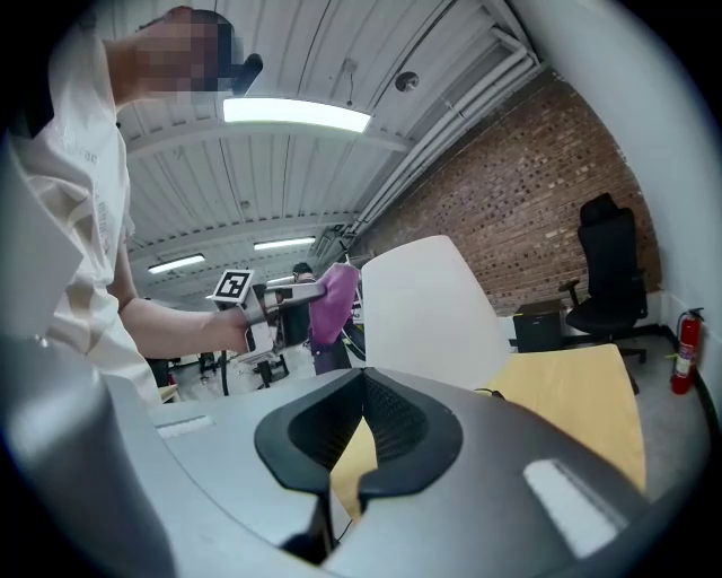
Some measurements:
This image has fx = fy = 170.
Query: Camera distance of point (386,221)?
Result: ~307.9 cm
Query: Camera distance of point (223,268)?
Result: ~368.0 cm
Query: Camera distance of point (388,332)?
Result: ~19.3 cm
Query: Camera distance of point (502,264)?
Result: ~155.8 cm
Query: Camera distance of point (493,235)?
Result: ~157.6 cm
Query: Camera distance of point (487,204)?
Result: ~153.8 cm
